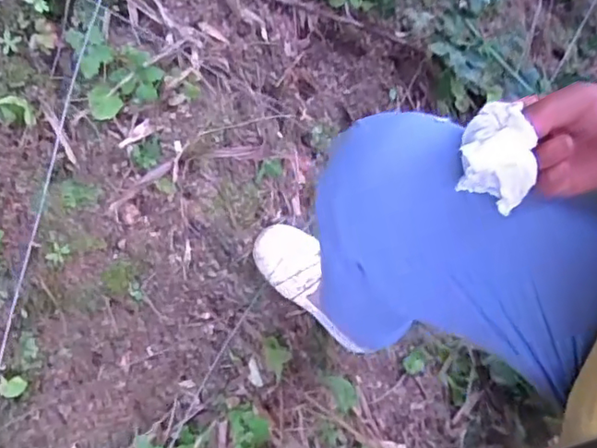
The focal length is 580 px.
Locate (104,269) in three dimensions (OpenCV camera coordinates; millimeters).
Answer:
(-205, 48, 613)

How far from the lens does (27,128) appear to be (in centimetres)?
54.6

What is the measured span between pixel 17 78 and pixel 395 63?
48.6cm

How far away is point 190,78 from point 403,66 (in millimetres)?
314

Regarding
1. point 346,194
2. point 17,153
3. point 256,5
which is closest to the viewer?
point 346,194

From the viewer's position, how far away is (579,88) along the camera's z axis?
0.38m

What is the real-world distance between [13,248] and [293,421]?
397 millimetres

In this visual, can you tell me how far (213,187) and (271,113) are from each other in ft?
0.43

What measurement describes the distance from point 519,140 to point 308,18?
0.45 m

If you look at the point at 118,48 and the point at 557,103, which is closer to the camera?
the point at 557,103

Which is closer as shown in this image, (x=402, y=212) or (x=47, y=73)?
(x=402, y=212)

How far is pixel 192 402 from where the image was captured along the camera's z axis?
25.07 inches

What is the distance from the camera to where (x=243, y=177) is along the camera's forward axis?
712 millimetres

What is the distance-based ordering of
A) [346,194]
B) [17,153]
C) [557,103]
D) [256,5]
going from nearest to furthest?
[557,103], [346,194], [17,153], [256,5]

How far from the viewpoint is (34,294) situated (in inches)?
21.71

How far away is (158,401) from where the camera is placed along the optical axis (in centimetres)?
62.0

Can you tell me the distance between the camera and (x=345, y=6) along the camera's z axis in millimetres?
744

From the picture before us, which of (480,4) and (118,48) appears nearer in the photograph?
(118,48)

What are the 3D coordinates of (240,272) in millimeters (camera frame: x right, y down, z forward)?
(-72, 59, 716)

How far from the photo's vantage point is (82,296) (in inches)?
23.47

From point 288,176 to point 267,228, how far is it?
0.07 m

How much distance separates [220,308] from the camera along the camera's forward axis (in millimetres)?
692

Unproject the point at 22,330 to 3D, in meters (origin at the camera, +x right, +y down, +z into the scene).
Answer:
(-0.266, 0.102, 0.557)
